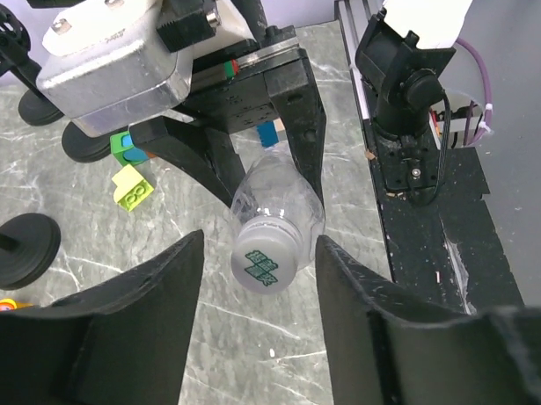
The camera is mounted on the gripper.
Say the depth of the yellow-green block at (x=131, y=187). (Unit: cm)
Approx. 45.6 centimeters
By how much does the camera's distance to the surface at (x=239, y=211) exceed its distance to the surface at (x=195, y=91), in cm?
Approx. 3.2 centimeters
In this photo, does the surface at (x=480, y=206) lie less than 17 centimeters from the point the shot was taken from? Yes or no?
No
